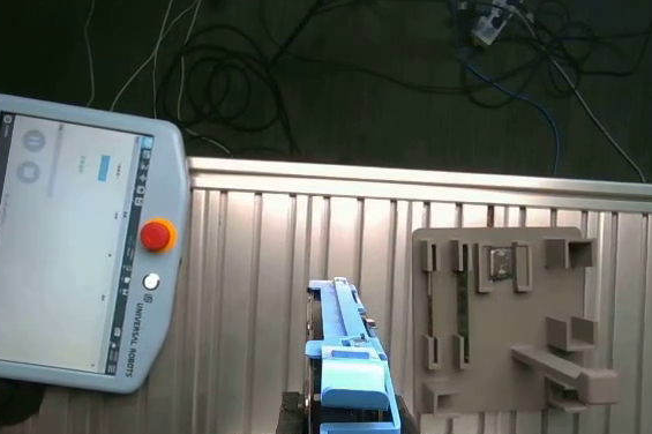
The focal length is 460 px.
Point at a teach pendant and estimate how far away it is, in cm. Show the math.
Pixel: (62, 259)
Opposite edges: (47, 383), (92, 110)
Size in pixels = √((92 - 47)² + (383 - 110)²) = 277 px
Actual size ≈ 29.5 cm
Distance from the camera = focal length · actual size / size in pixels = 460 · 29.5 / 277 = 49.0 cm
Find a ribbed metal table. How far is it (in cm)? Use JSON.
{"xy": [259, 241], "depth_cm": 52.7}
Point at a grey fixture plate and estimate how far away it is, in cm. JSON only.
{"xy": [508, 311], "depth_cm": 53.7}
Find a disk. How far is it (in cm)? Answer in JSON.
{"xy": [345, 333], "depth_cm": 14.3}
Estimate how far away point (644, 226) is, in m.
0.560
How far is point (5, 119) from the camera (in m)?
0.480
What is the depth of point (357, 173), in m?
0.539
